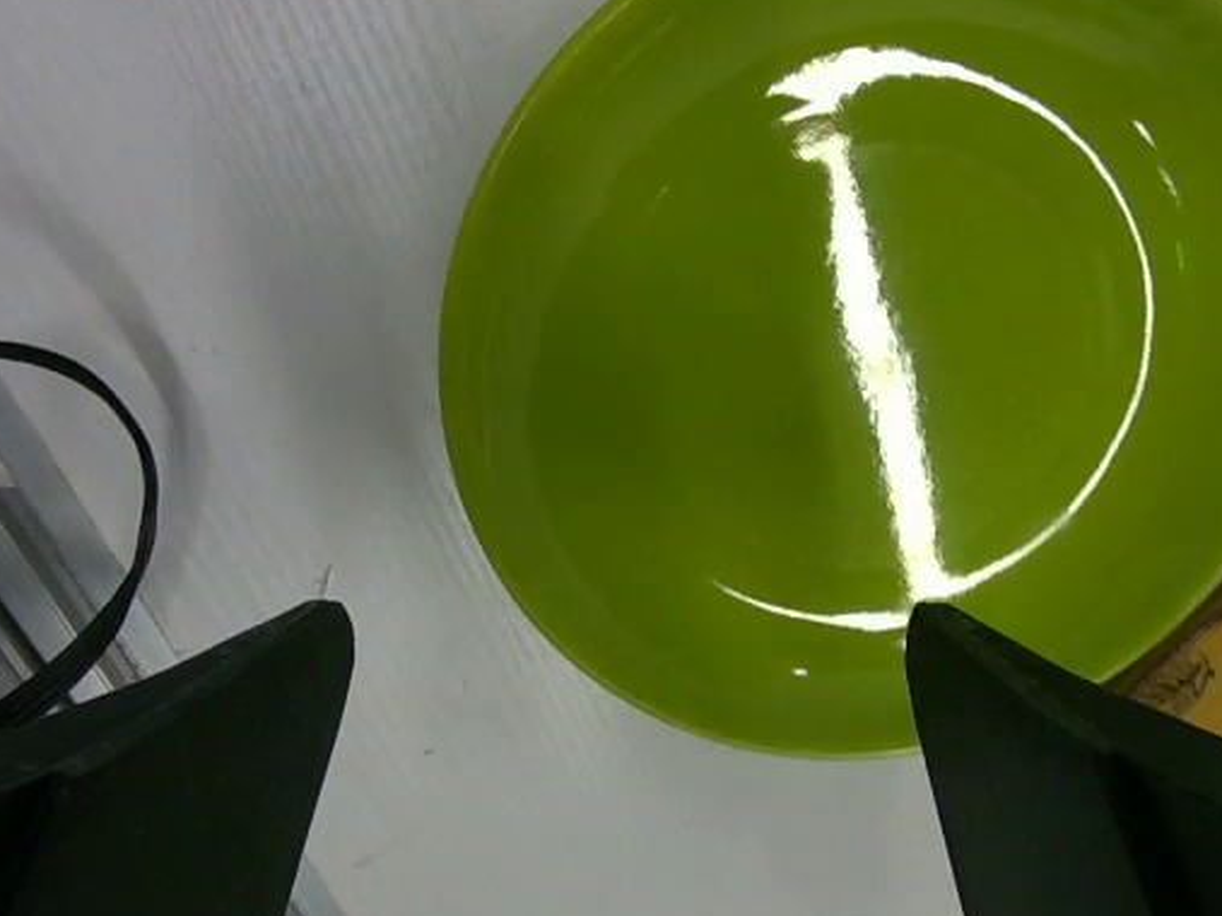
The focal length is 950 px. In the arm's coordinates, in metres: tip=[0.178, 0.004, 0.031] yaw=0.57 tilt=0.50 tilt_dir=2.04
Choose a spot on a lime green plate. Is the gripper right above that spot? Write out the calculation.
Lime green plate: pixel (893, 263)
Where the gripper would land: (621, 528)
Offset right in the image ~ 0.049 m
Offset up in the image ~ 0.049 m
Image right, in the arm's axes = (cos(yaw), sin(yaw)) = (cos(0.57), sin(0.57)) = (0.842, 0.540)
Image up, in the arm's axes = (-sin(yaw), cos(yaw)) = (-0.540, 0.842)
Move = offset right * image right + offset up * image up = 0.049 * (0.842, 0.540) + 0.049 * (-0.540, 0.842) = (0.015, 0.068) m
Target = tip + move = (0.178, 0.004) + (0.015, 0.068) = (0.193, 0.072) m
Length of the move = sqrt(0.015**2 + 0.068**2) = 0.070 m
Lined up (within 0.02 m)? 0.070 >= 0.02, so no
